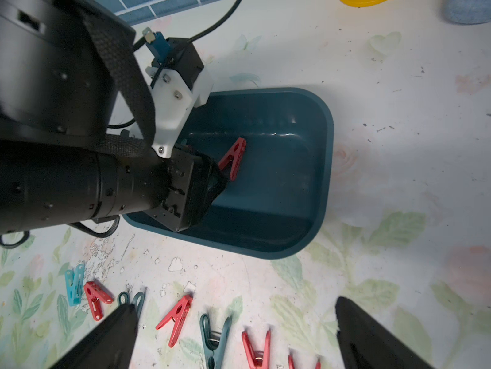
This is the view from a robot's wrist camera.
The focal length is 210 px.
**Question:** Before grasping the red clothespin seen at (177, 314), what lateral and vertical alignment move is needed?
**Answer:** 0.07 m left / 0.15 m down

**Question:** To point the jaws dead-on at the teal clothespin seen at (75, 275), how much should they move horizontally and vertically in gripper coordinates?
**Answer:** 0.25 m left / 0.17 m down

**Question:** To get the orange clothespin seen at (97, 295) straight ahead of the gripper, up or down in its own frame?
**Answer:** down

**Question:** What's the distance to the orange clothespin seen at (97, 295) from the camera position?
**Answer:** about 0.30 m

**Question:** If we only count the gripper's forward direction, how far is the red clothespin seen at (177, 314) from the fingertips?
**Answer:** about 0.10 m

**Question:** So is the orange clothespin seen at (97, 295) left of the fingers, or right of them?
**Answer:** left

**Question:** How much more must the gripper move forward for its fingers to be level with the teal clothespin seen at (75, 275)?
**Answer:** about 0.17 m

